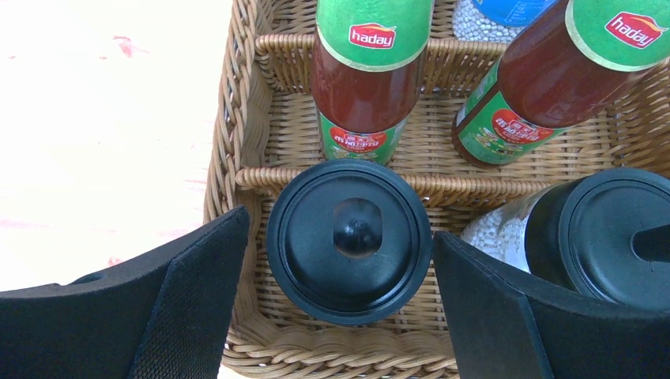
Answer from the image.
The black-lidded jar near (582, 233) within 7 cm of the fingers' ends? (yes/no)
no
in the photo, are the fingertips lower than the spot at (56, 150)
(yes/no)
yes
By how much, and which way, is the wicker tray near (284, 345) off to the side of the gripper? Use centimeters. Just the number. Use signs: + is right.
-2.9
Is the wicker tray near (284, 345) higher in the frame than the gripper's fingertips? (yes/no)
no
